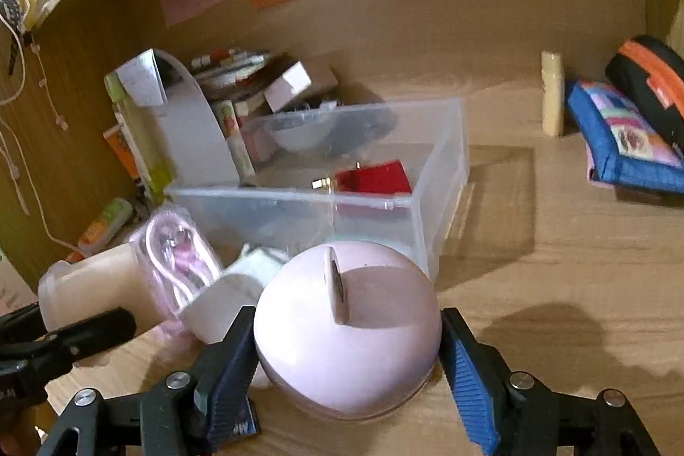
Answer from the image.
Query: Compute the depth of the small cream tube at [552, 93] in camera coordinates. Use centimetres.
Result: Estimated at 30.2 cm.
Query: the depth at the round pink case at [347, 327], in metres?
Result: The round pink case at [347, 327] sits about 0.087 m away.
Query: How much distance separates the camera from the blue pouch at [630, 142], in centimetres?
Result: Its depth is about 19.7 cm.
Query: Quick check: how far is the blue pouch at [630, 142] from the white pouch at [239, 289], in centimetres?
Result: roughly 32.0 cm
